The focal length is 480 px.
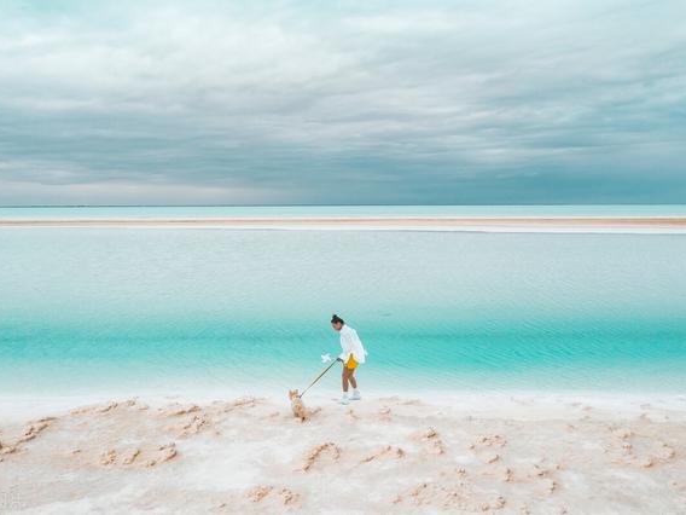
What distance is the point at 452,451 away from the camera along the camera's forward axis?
7062mm

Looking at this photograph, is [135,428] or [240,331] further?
[240,331]

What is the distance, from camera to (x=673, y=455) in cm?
696

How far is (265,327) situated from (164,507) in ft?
32.9

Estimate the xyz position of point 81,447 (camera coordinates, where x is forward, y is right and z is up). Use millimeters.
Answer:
(7267, -3953, -2879)

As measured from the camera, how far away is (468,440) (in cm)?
740

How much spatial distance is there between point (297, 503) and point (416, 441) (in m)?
2.23

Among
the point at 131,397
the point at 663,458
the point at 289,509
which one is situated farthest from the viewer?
the point at 131,397

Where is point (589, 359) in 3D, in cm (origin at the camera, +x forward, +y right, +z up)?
(1241, 634, -263)

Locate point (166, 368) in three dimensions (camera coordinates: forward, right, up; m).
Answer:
(11.84, -4.36, -2.72)

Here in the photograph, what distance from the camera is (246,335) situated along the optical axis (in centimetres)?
1477

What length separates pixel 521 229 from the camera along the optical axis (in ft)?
217

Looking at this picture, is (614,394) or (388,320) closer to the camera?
(614,394)

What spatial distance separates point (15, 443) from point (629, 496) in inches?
343

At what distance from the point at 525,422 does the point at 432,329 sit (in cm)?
732

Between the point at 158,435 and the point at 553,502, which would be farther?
the point at 158,435

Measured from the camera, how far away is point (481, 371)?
11531mm

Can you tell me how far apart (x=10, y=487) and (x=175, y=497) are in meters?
2.24

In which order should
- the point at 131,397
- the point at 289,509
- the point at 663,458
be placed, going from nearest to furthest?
the point at 289,509 → the point at 663,458 → the point at 131,397

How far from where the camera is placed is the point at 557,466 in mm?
6658

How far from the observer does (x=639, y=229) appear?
6395cm

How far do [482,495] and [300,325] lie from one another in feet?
34.4

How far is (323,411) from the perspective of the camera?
8.63m
